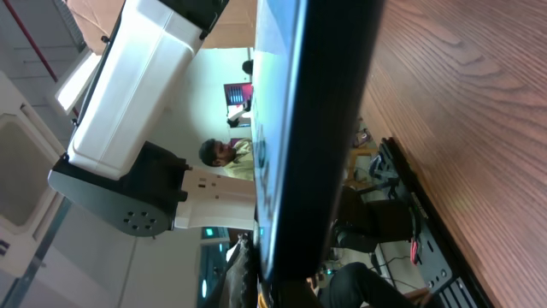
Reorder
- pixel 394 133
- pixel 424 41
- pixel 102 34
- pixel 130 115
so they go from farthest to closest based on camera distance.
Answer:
1. pixel 102 34
2. pixel 394 133
3. pixel 424 41
4. pixel 130 115

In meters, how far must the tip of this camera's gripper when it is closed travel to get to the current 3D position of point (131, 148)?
0.206

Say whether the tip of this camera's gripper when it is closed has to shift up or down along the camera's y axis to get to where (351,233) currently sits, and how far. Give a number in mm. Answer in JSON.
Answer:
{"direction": "down", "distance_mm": 70}

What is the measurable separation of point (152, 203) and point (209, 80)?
358.3 centimetres

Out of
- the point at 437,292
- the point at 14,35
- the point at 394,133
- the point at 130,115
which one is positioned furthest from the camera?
the point at 14,35

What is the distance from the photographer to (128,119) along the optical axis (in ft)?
0.768

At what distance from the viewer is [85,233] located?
3.153 m

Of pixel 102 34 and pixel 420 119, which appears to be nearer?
pixel 420 119

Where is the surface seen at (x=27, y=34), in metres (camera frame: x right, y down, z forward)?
(-2.455, -1.193, 2.775)

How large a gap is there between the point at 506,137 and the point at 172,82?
0.323m

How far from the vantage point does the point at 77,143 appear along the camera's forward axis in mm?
245

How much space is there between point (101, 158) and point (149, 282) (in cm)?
418.1

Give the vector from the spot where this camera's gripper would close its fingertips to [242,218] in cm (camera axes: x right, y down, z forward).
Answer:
(-3.4, 4.3, 23.4)

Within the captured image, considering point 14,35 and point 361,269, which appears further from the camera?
point 14,35

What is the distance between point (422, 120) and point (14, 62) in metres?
4.138

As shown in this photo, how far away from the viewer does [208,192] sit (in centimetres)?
32.2

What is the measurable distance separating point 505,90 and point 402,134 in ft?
0.658

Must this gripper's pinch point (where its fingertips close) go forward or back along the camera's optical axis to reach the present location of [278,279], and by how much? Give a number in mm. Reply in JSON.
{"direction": "back", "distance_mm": 31}

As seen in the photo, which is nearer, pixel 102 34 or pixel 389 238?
pixel 389 238

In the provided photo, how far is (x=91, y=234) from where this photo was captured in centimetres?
324.3

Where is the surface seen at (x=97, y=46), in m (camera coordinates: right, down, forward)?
(-0.463, -0.283, 0.731)

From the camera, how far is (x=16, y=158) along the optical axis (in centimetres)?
189.9

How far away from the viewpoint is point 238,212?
326mm

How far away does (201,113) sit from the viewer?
12.644ft

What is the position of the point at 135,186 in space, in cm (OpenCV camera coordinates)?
(-13.8, 3.5, 28.2)

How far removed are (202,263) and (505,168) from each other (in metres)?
4.352

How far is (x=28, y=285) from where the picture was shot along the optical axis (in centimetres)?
202.7
